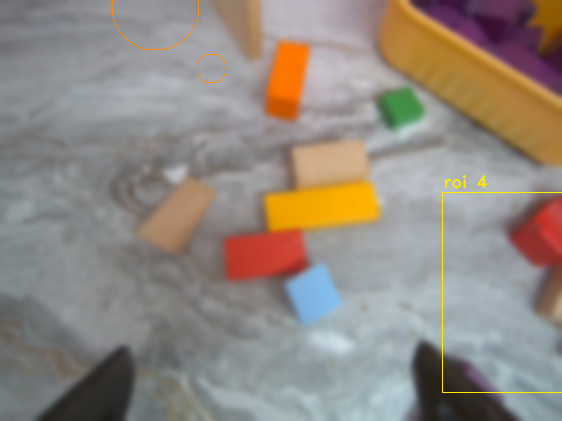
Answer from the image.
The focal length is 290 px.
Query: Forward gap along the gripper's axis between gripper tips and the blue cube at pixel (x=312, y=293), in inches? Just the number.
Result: 3.2
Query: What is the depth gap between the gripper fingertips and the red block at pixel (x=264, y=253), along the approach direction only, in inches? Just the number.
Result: 4.4
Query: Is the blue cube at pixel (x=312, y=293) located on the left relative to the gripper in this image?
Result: Nope.
